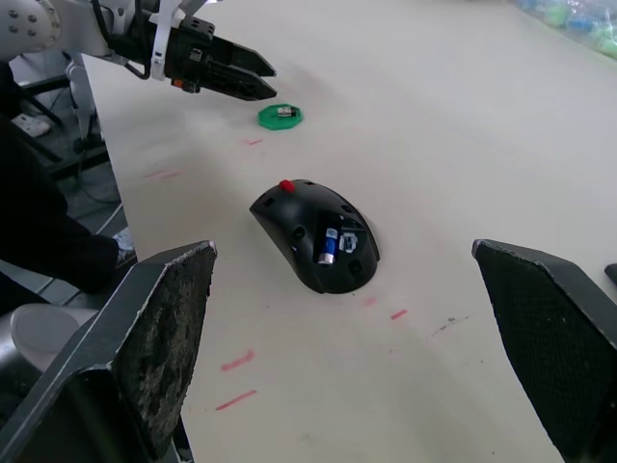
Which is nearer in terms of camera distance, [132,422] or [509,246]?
[132,422]

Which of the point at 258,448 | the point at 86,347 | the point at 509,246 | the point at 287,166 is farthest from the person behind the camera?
the point at 287,166

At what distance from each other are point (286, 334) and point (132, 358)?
0.169 meters

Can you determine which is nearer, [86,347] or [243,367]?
[86,347]

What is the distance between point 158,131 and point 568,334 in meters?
0.403

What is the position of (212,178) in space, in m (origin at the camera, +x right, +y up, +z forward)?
(-0.083, 0.044, 0.334)

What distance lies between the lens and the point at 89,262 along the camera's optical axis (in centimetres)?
99.8

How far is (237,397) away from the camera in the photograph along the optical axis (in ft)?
0.649

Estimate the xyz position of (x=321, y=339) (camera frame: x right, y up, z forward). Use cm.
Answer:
(0.9, -6.4, 21.9)

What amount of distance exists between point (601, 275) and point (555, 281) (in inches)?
8.44

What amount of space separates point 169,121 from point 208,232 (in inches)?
7.34

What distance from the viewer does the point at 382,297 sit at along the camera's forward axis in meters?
0.236

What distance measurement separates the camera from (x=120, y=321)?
61 mm

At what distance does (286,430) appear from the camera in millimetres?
185

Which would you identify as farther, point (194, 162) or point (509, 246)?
point (194, 162)

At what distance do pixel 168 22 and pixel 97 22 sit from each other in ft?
0.195

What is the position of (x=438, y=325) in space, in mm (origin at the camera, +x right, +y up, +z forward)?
(77, -56, 219)

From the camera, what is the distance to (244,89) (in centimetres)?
39.1

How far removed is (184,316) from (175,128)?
14.14 inches

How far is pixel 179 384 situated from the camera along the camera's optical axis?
0.249 feet

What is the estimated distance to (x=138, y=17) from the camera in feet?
1.097

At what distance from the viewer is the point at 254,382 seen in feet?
0.666

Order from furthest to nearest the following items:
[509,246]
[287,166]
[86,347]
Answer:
[287,166], [509,246], [86,347]
